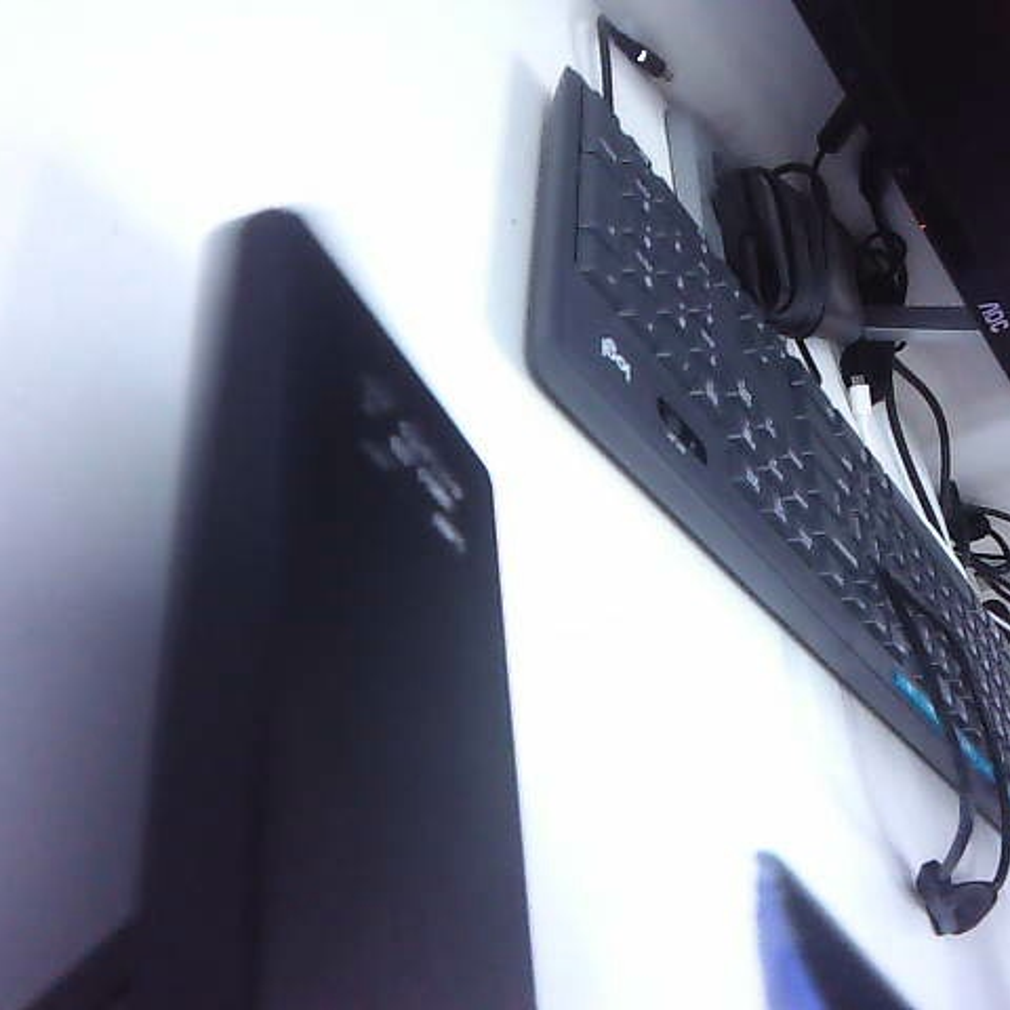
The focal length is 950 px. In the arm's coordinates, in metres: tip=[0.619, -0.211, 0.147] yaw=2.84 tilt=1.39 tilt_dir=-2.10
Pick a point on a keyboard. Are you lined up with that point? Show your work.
Keyboard: at (651, 346)
Going straight down, the gripper lands at: (164, 990)
Error right in the image ≈ 0.074 m
Error up in the image ≈ 0.190 m
Image right, in the arm's axes = (cos(yaw), sin(yaw)) = (cos(2.84), sin(2.84)) = (-0.955, 0.297)
Image up, in the arm's axes = (-sin(yaw), cos(yaw)) = (-0.297, -0.955)
Move = error right × image right + error up × image up = 0.074 × (-0.955, 0.297) + 0.190 × (-0.297, -0.955) = (-0.127, -0.159) m
Target = tip + move = (0.619, -0.211) + (-0.127, -0.159) = (0.492, -0.370) m
Length of the move = √((-0.127)² + (-0.159)²) = 0.203 m
Lined up (within 0.02 m)? 0.203 ≥ 0.02, so no
